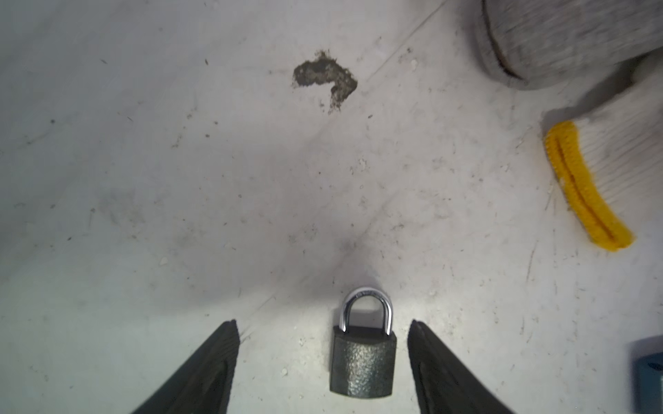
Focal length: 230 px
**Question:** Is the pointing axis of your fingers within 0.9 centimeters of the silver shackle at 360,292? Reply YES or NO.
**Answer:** NO

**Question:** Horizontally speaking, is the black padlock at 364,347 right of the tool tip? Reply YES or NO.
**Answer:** YES

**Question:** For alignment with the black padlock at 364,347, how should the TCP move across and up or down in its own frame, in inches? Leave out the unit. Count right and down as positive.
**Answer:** (0.8, 0.9)

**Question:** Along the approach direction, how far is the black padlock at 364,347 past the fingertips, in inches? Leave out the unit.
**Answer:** 0.4

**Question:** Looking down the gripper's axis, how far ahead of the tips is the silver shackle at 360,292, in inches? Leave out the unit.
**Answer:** 1.1

